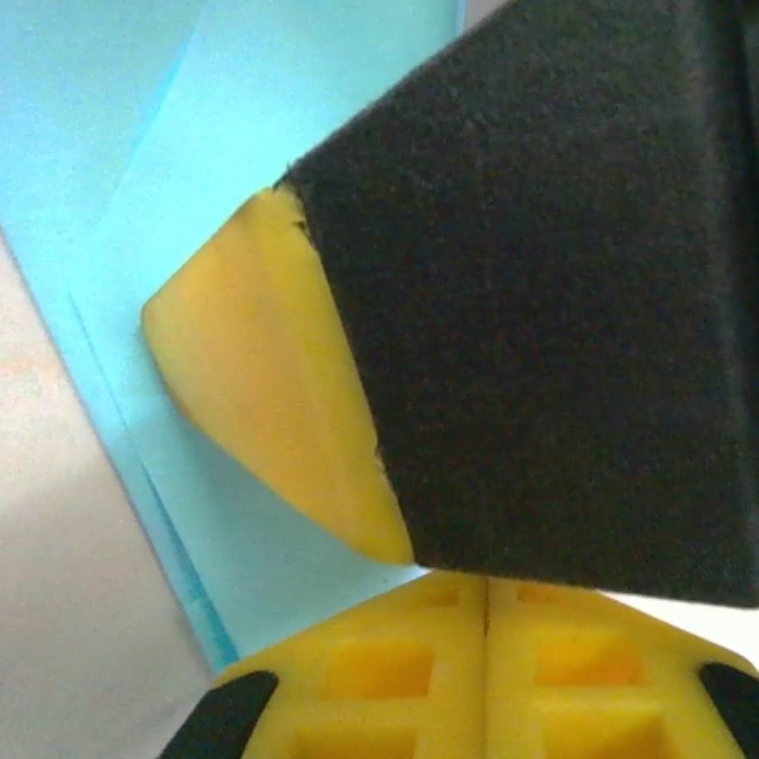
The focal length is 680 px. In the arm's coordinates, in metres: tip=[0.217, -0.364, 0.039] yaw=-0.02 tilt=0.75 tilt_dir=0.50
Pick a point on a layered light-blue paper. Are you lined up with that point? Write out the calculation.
Layered light-blue paper: pixel (133, 78)
Where the gripper would land, going straight down: (403, 547)
Offset right in the picture: about -0.036 m
Offset up in the picture: about 0.068 m
Picture right, in the arm's axes = (cos(yaw), sin(yaw)) = (cos(-0.02), sin(-0.02)) = (1.000, -0.020)
Picture up, in the arm's axes = (-sin(yaw), cos(yaw)) = (0.020, 1.000)
Move = offset right * picture right + offset up * picture up = -0.036 * (1.000, -0.020) + 0.068 * (0.020, 1.000) = (-0.035, 0.069) m
Goal = tip + move = (0.217, -0.364) + (-0.035, 0.069) = (0.182, -0.295) m
Distance to move = sqrt((-0.035)^2 + 0.069^2) = 0.077 m
Lined up (within 0.02 m)? 0.077 >= 0.02, so no
